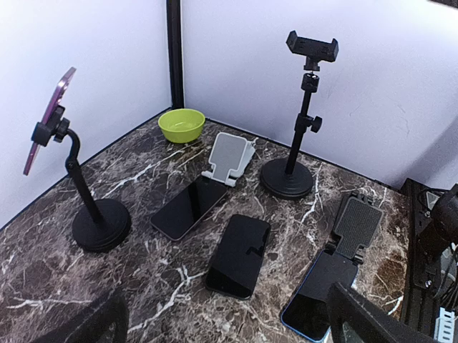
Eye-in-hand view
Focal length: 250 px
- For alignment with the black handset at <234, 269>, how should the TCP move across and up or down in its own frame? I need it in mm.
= 13 right / 181 down
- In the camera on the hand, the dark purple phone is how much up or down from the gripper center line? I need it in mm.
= 86 up
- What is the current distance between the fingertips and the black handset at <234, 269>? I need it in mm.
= 264
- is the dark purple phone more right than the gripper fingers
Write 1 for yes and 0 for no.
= 0
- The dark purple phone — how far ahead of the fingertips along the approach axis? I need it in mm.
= 169
